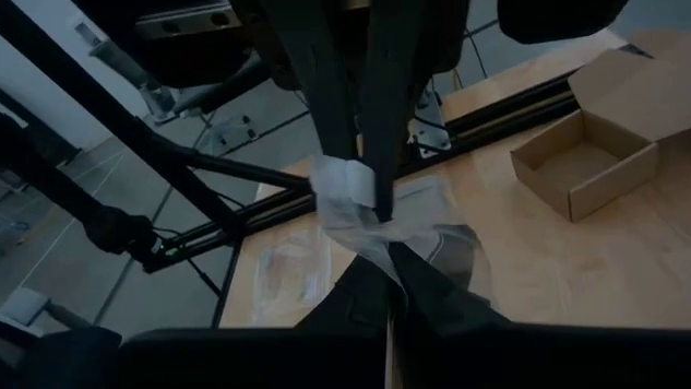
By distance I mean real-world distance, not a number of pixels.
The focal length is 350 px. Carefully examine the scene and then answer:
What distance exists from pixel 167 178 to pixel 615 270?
25.45 inches

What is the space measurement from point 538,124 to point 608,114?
12.0 centimetres

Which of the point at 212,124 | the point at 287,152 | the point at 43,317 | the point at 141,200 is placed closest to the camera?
the point at 43,317

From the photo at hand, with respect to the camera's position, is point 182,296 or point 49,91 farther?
point 49,91

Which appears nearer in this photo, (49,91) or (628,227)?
(628,227)

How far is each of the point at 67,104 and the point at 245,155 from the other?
2837mm

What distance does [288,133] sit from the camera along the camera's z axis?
274.8cm

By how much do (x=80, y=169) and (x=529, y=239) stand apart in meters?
5.292

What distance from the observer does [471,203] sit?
1.626ft

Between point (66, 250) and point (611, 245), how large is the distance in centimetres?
414.2

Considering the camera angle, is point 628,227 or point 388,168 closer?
point 388,168

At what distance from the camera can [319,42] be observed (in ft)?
0.338

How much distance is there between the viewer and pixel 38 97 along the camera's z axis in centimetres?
403.7

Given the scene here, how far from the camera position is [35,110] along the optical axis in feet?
13.523

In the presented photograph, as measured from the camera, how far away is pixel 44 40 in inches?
18.62

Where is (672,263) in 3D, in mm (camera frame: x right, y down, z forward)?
(312, 66, 332)

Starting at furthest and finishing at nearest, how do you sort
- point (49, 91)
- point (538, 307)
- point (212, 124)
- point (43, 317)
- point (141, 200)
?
point (49, 91), point (212, 124), point (141, 200), point (43, 317), point (538, 307)

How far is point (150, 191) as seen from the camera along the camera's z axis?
315.8 cm

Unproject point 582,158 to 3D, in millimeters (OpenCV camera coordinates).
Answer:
(305, -46, 451)

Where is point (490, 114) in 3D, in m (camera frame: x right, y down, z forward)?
(0.236, -0.130, 0.573)

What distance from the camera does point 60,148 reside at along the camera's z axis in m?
4.325

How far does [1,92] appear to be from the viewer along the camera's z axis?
3.949 m

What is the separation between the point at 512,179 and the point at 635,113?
0.500 ft
